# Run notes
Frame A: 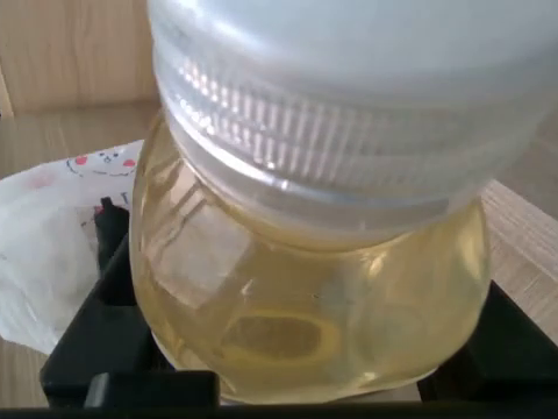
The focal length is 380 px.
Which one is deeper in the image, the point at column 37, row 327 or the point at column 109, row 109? the point at column 109, row 109
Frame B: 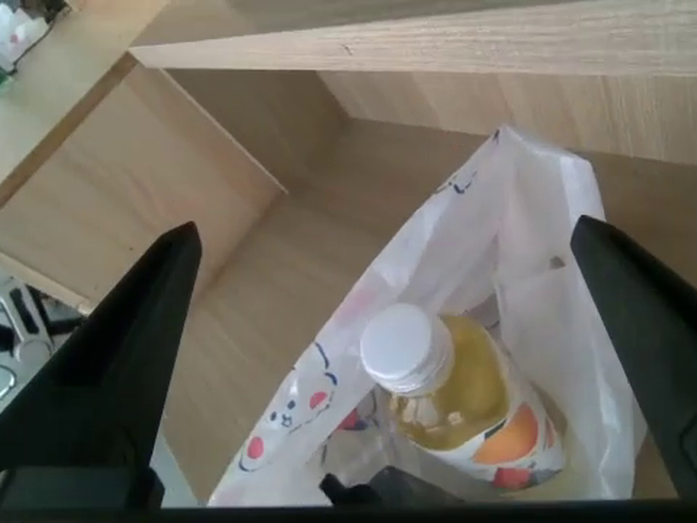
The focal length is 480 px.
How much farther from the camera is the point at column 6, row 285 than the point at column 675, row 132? 112 centimeters
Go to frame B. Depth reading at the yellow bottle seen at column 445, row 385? 22 centimeters
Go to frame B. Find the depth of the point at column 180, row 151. 58 centimeters
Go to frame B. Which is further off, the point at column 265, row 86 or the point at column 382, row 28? the point at column 265, row 86
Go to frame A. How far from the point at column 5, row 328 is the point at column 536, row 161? 41 centimeters
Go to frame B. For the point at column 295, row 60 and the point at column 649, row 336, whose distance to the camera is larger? the point at column 295, row 60
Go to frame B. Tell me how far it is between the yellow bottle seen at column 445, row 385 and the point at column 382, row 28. 15 centimeters
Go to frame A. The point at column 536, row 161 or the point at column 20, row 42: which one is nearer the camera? the point at column 536, row 161
